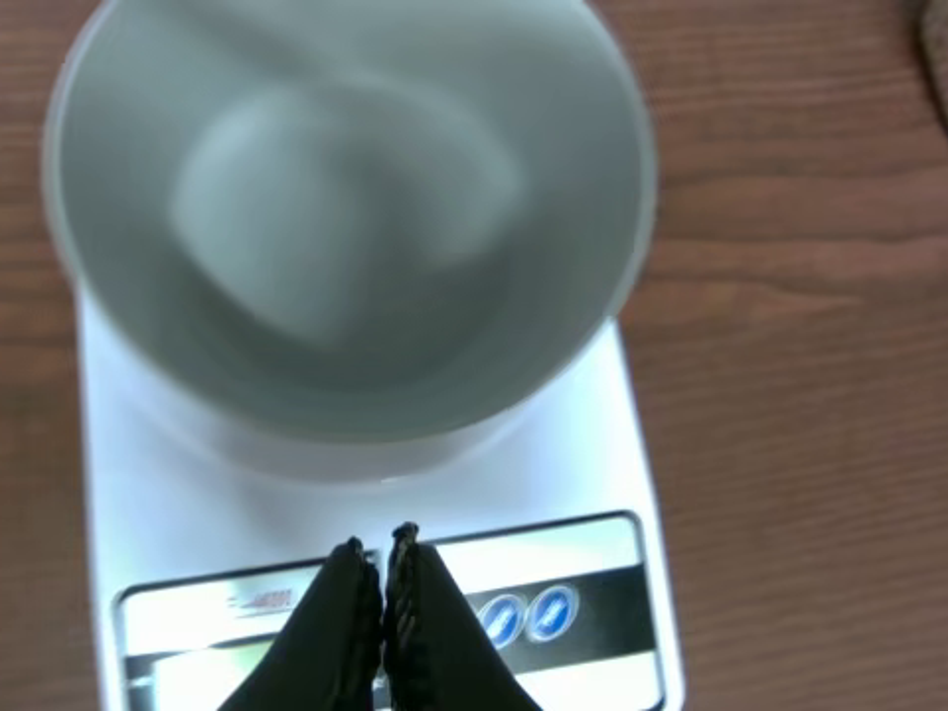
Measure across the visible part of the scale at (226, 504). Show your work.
Actual size ≈ 15.3 cm
Opposite edges: (87, 502), (654, 502)
Apparent size = 654 − 87 = 567 px
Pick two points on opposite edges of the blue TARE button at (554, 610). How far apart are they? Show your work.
Actual size ≈ 1.7 cm
Opposite edges: (528, 637), (573, 592)
Apparent size = √((573 − 528)² + (637 − 592)²) = 64 px
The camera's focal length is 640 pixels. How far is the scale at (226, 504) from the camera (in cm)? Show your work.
Distance from the camera = focal length × actual size / apparent size = 640 × 15.3 / 567 = 17.3 cm
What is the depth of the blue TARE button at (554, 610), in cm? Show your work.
Distance from the camera = focal length × actual size / apparent size = 640 × 1.7 / 64 = 17.0 cm
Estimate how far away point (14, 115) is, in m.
0.210
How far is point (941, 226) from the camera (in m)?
0.230
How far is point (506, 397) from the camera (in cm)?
12.2
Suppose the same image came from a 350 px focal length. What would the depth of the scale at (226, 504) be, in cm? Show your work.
Distance from the camera = focal length × actual size / apparent size = 350 × 15.3 / 567 = 9.4 cm
